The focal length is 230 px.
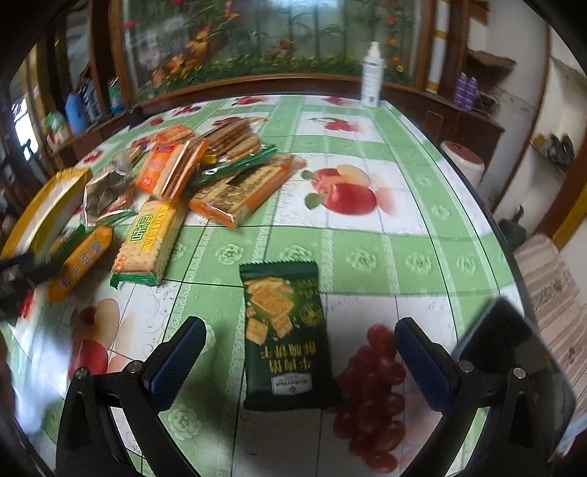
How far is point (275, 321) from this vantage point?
4.83 inches

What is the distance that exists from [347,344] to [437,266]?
0.10 metres

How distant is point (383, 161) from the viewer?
259mm

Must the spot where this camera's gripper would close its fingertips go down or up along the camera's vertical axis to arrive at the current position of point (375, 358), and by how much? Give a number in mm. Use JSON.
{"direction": "down", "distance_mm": 26}

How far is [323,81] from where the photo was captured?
916mm

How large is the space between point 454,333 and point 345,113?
42.9cm

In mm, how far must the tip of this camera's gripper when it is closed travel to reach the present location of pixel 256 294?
29

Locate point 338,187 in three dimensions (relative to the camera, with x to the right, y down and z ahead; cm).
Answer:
(3.9, -6.5, 21.8)

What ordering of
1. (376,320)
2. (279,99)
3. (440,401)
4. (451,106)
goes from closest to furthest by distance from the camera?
(440,401) < (376,320) < (279,99) < (451,106)

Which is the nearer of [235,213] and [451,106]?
[235,213]

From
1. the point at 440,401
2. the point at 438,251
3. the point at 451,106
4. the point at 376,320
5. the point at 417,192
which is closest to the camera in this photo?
the point at 440,401

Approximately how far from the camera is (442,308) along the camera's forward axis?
0.14 metres

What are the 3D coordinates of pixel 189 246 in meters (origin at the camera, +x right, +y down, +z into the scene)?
(-0.091, -0.005, 0.171)

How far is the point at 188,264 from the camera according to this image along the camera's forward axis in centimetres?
16.0

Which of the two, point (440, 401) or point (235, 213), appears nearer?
point (440, 401)

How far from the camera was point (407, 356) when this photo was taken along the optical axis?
0.09 metres

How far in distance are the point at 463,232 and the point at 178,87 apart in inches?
58.24

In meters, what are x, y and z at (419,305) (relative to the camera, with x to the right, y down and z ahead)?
(0.083, 0.037, 0.138)

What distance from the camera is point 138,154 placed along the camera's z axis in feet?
0.96

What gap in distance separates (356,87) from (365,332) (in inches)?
48.96

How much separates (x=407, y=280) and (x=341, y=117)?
0.35 meters

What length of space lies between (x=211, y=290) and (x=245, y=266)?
30 mm

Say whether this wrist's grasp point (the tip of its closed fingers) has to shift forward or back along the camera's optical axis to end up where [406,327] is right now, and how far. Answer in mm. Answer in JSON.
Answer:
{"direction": "back", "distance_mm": 34}

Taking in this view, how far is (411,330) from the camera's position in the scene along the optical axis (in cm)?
9.1

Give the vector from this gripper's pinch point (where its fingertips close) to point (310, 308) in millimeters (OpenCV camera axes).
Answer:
(5, -4, 0)

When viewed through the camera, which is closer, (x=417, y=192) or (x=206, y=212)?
(x=206, y=212)

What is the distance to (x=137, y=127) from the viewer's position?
446 millimetres
